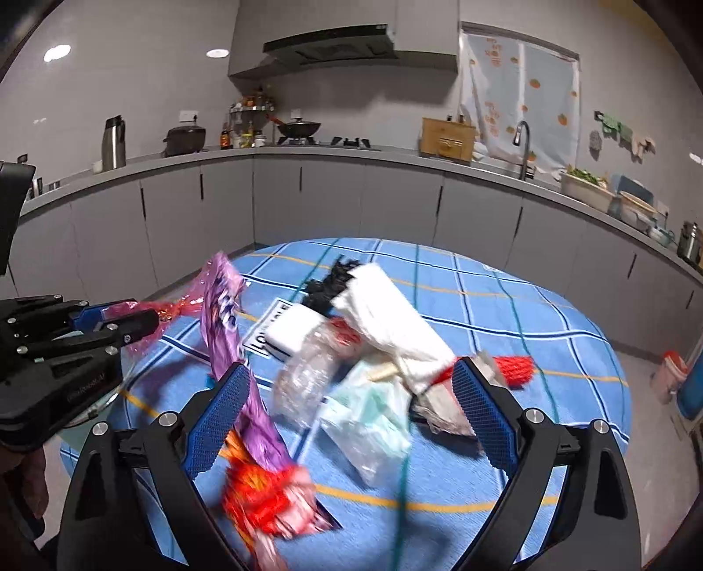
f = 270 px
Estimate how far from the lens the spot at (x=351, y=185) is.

Approximately 145 centimetres

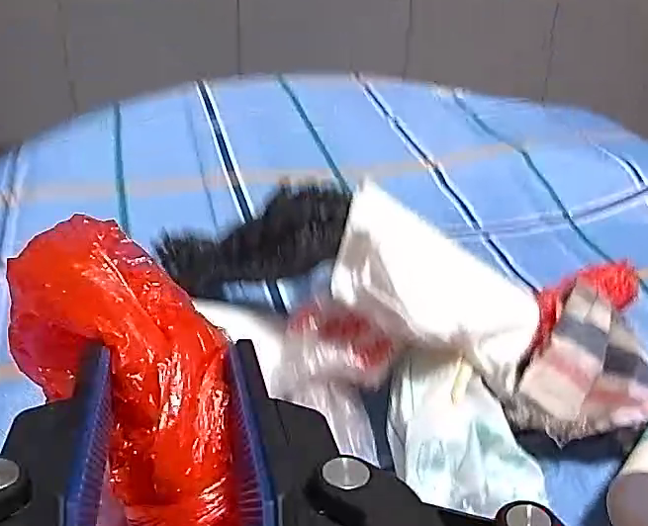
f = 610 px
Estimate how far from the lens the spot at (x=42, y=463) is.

Approximately 8 centimetres

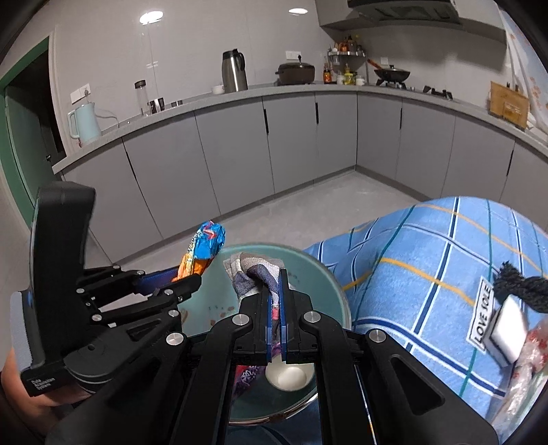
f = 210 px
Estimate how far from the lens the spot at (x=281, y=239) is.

Approximately 120 centimetres

